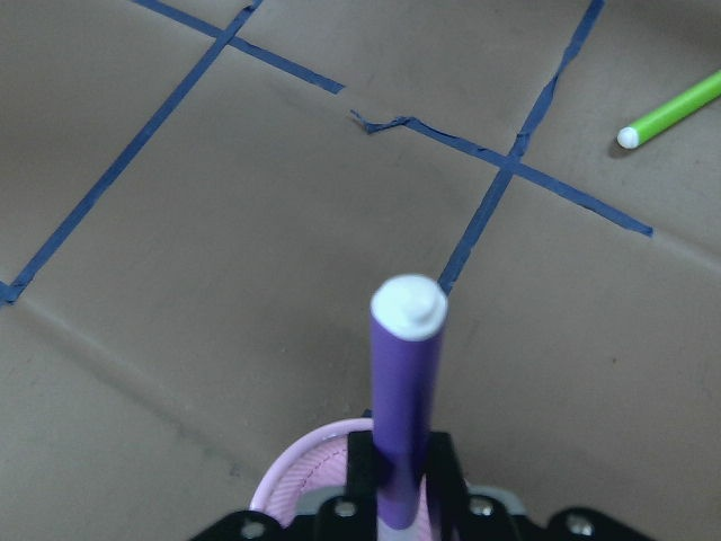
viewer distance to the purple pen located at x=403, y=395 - 11.9 cm.
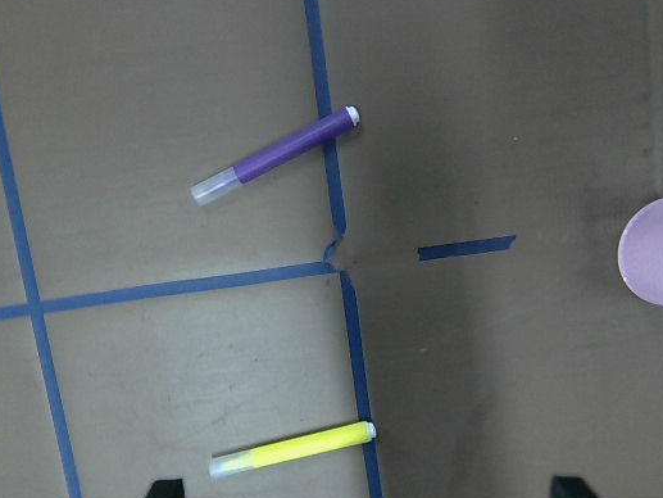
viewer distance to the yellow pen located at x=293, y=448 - 45.8 cm.
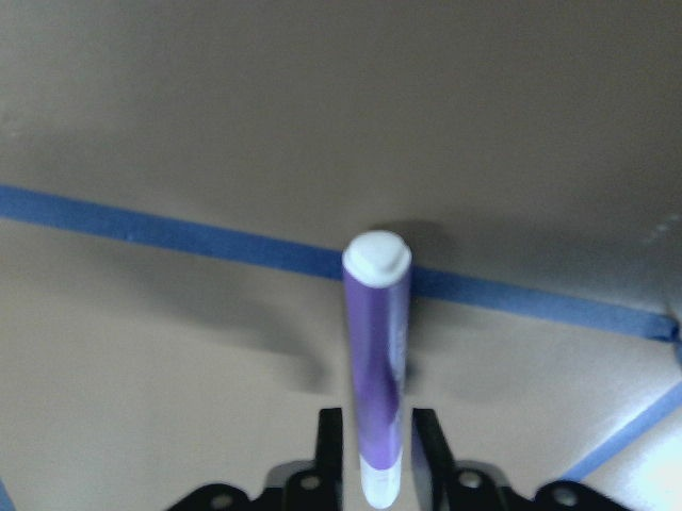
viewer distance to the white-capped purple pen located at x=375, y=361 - 13.1 cm.
